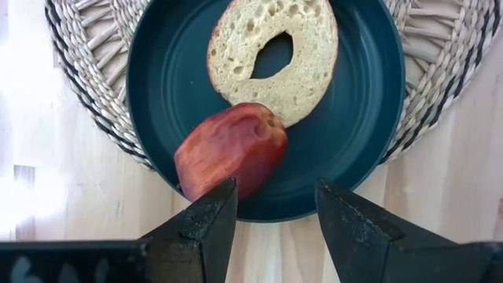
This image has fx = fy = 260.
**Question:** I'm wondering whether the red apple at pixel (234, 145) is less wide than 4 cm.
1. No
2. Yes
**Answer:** 1.

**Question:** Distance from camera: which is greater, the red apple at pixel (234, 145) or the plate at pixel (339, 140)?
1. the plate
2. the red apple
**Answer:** 1.

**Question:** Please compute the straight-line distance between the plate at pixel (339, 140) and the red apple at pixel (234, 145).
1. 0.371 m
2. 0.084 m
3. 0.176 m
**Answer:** 2.

